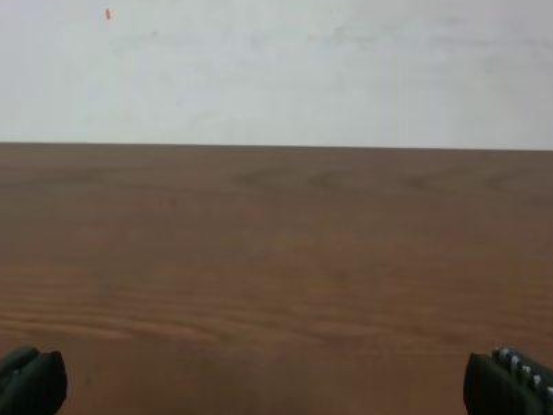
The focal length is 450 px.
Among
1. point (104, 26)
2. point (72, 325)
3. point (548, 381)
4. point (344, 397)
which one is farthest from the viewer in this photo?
point (104, 26)

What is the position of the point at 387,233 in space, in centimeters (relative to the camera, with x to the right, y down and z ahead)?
(10.8, 2.5, 44.0)

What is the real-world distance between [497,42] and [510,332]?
38.2cm

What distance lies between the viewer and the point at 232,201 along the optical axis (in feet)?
1.601

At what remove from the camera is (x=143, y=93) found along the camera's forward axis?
1.917ft

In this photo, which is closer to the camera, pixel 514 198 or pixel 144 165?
pixel 514 198

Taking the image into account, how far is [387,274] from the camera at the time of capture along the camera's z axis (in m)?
0.385

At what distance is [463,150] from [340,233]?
28.3cm

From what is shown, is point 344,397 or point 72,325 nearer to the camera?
point 344,397

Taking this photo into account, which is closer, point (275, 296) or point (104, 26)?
point (275, 296)

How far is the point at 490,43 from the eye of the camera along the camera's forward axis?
1.821ft

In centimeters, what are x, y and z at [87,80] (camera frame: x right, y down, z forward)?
(-24.5, -16.4, 57.7)

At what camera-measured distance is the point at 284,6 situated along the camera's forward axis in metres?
0.532

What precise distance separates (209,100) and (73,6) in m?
0.193

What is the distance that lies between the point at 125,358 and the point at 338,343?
0.148m

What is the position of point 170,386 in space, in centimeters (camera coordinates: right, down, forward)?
(-6.8, 11.5, 28.4)

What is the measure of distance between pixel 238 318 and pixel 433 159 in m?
0.373

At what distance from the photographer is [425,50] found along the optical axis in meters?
0.558

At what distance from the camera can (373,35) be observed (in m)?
0.549

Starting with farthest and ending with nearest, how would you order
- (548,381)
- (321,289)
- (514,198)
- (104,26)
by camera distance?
(104,26)
(514,198)
(321,289)
(548,381)

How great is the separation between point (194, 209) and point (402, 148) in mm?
309

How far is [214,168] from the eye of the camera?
1.834 ft

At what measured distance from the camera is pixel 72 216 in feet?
1.503
